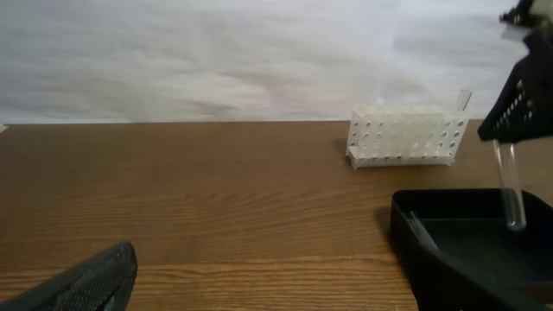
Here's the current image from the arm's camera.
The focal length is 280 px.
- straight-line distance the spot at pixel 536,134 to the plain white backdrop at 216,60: 0.503 m
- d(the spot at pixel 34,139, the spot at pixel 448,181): 0.756 m
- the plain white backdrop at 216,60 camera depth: 0.566 m
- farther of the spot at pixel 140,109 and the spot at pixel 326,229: the spot at pixel 140,109
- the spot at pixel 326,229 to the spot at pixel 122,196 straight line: 0.288 m
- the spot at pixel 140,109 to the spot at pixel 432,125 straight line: 0.572 m
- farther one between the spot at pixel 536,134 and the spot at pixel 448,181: the spot at pixel 448,181
